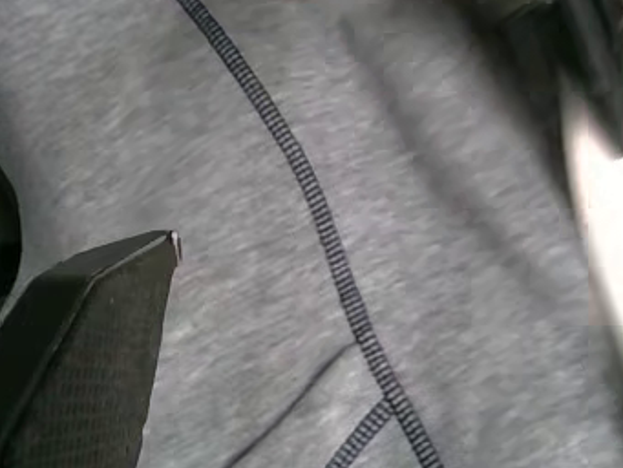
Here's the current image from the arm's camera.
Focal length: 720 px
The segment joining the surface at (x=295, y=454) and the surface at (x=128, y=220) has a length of 0.083 meters.
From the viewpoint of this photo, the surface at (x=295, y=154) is 0.224 meters away.
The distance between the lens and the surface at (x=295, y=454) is 0.198 meters.
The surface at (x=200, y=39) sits 0.233 meters from the camera.
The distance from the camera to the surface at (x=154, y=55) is 0.232 meters.
